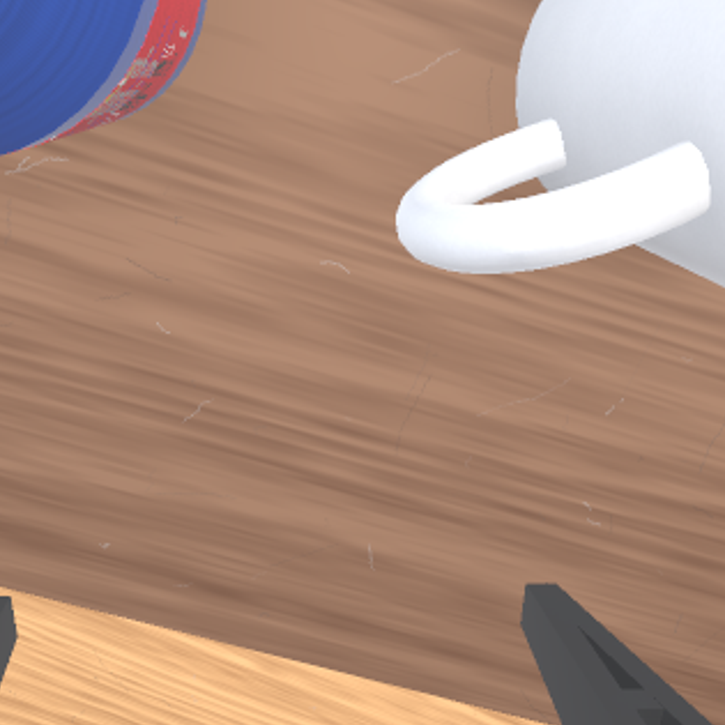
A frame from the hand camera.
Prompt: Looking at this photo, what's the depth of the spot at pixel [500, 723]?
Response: 253 millimeters.

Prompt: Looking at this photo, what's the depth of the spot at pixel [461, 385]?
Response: 213 millimeters.

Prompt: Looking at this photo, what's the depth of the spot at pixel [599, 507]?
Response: 229 millimeters.

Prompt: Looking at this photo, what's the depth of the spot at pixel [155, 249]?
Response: 193 millimeters.

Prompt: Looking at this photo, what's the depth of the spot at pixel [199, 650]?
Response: 234 millimeters.

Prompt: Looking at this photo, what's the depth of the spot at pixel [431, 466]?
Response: 220 millimeters.

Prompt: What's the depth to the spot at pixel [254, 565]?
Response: 225 millimeters.

